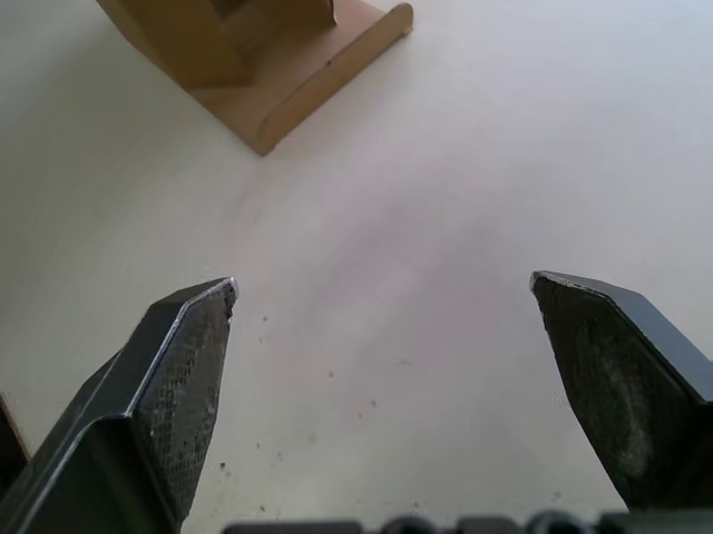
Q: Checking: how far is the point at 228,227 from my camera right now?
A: About 18.3 centimeters.
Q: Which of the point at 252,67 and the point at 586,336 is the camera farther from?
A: The point at 252,67.
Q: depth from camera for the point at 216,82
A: About 21.2 centimeters.
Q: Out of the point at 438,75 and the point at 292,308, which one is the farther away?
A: The point at 438,75.
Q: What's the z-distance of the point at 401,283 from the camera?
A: About 15.5 centimeters.
